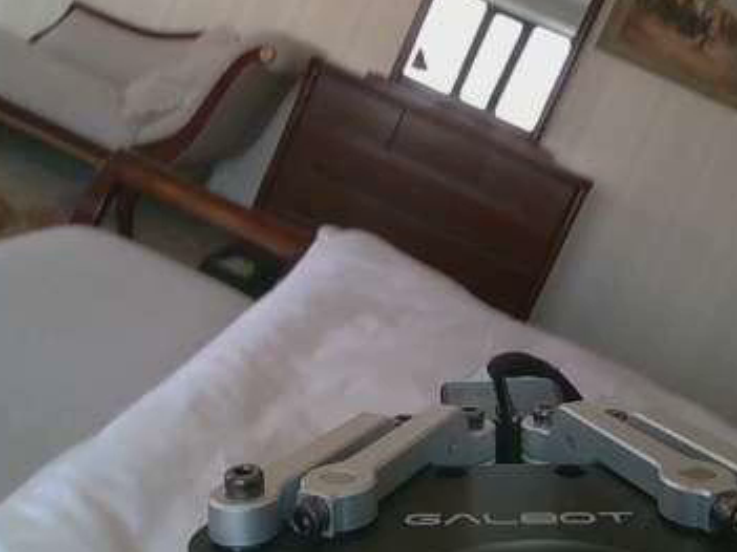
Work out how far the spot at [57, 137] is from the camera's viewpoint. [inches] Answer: 115.7
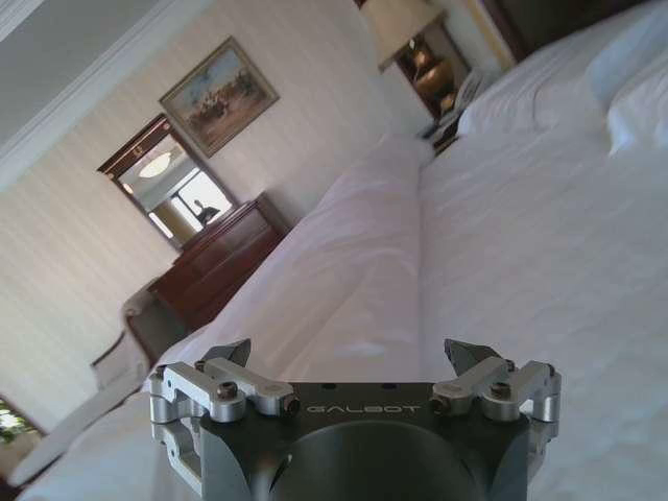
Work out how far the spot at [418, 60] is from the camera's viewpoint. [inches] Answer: 84.6
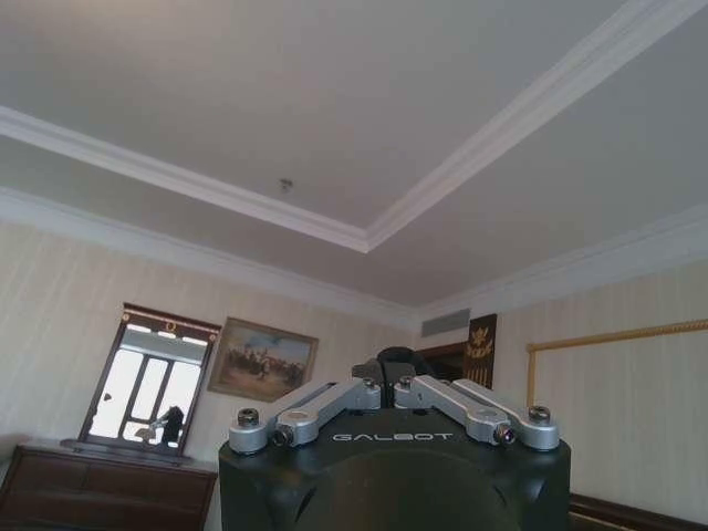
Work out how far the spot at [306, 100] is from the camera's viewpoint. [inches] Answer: 74.7
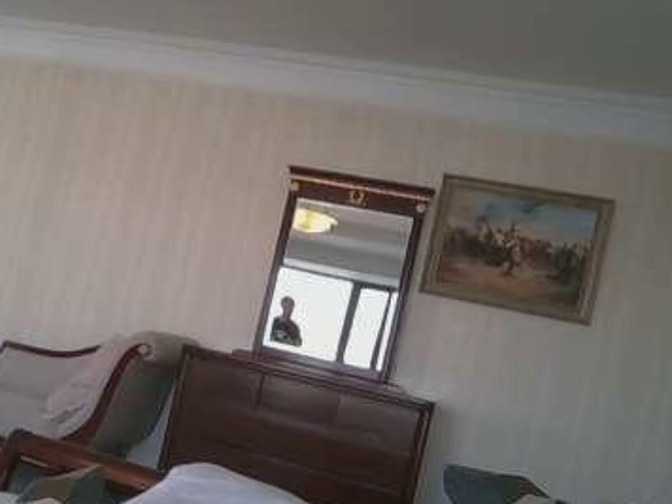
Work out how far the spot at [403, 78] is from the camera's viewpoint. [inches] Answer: 151.0
